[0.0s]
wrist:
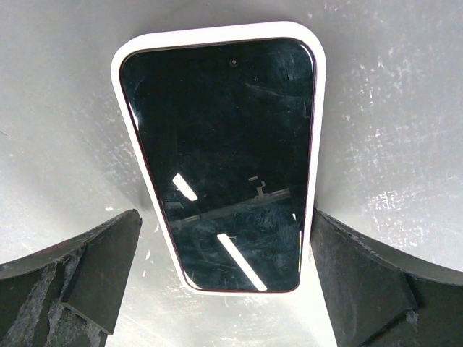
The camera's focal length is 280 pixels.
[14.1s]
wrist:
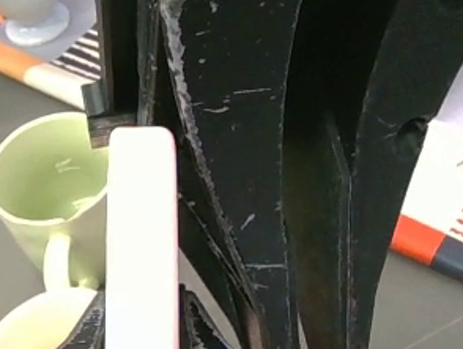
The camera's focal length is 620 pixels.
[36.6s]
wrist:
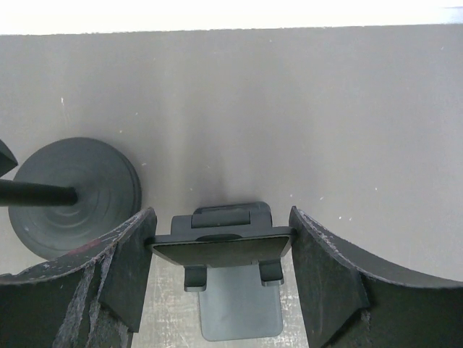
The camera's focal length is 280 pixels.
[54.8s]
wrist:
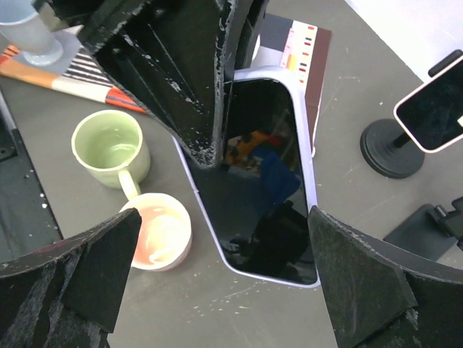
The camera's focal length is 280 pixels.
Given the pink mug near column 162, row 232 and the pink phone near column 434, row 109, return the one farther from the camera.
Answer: The pink mug
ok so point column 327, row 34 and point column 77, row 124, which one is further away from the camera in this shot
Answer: Point column 327, row 34
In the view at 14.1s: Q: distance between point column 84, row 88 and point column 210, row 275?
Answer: 63 mm
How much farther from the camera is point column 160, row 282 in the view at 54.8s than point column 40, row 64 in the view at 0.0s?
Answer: 275 mm
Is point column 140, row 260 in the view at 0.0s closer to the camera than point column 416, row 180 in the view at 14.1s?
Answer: Yes
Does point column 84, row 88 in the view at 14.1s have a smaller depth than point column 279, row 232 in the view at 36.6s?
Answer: No
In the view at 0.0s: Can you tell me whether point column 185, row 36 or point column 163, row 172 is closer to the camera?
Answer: Point column 185, row 36
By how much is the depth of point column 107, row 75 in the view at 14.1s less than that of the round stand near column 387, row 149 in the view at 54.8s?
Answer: 327 mm
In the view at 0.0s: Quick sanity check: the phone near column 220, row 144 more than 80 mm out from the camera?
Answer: Yes
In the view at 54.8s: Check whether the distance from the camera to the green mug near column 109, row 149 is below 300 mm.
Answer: No
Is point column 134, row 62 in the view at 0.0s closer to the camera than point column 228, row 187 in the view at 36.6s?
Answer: Yes
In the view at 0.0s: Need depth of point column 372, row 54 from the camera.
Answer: 101 mm
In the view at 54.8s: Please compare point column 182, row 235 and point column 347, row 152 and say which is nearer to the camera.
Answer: Point column 182, row 235
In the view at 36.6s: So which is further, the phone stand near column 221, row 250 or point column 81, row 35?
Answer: Point column 81, row 35
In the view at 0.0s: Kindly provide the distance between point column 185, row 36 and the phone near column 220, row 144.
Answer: 42 mm
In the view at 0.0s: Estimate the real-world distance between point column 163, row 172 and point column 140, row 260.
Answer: 87 mm
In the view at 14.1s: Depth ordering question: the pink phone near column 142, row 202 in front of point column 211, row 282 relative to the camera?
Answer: Yes
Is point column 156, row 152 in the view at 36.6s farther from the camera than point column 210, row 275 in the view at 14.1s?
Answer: Yes
